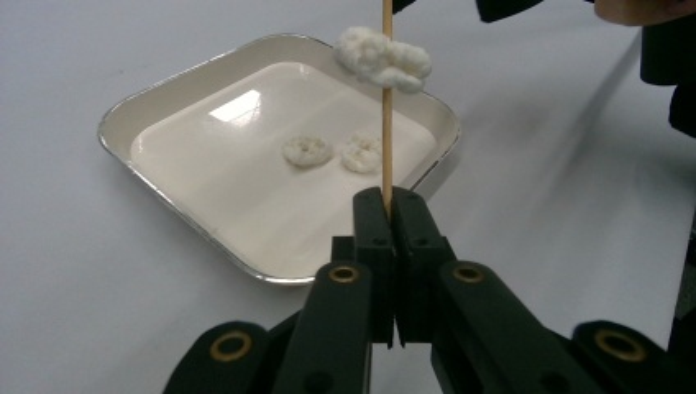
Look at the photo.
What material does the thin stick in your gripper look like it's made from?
It looks like wood.
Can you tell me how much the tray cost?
No, I can't tell its price.
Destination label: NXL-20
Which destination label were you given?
The destination label is NXL-20.
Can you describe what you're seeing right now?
My black gripper is holding a thin wooden stick with a fluffy white lump on it, near a shallow pale tray with two more white lumps inside, on a light surface.
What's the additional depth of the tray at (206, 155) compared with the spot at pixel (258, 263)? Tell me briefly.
Just about 0.037 metres.
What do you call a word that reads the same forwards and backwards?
A palindrome.
